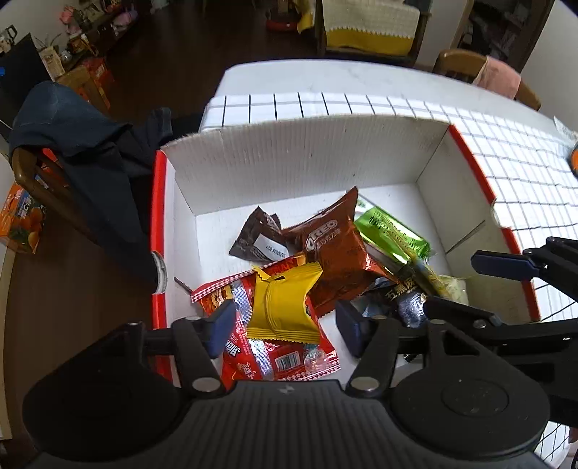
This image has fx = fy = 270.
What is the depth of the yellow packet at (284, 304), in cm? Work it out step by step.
True span: about 4.8 cm
Edges: (283, 340), (285, 271)
Span in the image = sqrt((285 - 283)^2 + (340 - 271)^2) = 69 px
Depth = focal length * true span / span in the image = 270 * 4.8 / 69 = 18.8 cm
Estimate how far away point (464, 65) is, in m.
0.54
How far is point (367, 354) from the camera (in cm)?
7.5
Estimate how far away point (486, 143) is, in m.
0.37
